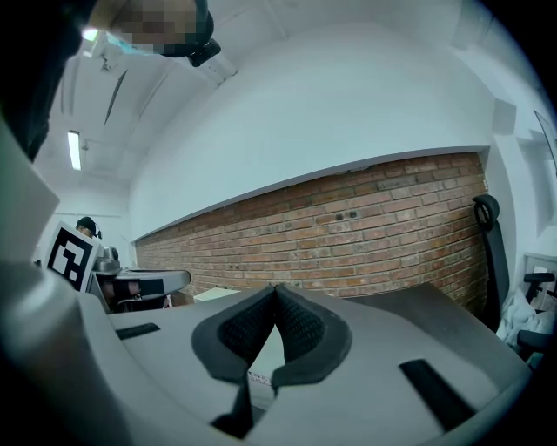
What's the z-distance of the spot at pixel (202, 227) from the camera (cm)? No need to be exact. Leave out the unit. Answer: 109
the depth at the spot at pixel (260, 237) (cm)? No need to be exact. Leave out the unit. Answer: 84
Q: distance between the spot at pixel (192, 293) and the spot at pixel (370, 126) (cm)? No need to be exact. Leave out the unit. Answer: 194
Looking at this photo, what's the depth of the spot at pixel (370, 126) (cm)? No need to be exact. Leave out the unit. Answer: 47
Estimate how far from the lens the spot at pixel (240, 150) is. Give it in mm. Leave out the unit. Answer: 760
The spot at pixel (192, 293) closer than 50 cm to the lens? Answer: Nope.
